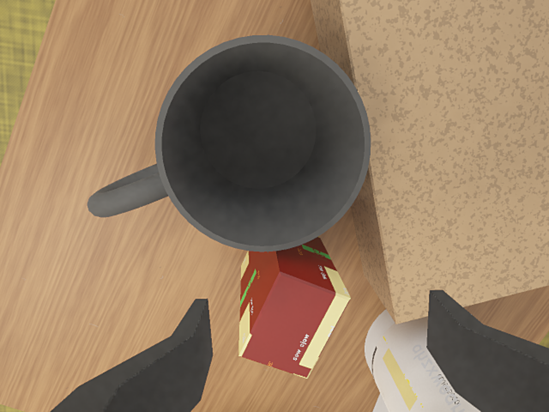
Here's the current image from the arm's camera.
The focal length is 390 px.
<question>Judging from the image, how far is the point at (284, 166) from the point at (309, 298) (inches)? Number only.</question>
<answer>3</answer>
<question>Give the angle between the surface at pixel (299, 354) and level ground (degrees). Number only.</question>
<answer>0</answer>
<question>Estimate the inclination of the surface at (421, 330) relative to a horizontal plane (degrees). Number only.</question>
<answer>90</answer>
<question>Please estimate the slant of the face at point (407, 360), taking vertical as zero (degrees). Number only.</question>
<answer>0</answer>
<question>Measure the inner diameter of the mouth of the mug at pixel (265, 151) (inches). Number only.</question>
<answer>3</answer>
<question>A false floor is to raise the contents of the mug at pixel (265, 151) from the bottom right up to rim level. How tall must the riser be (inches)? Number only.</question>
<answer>3</answer>
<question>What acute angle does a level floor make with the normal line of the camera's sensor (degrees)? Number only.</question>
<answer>73</answer>
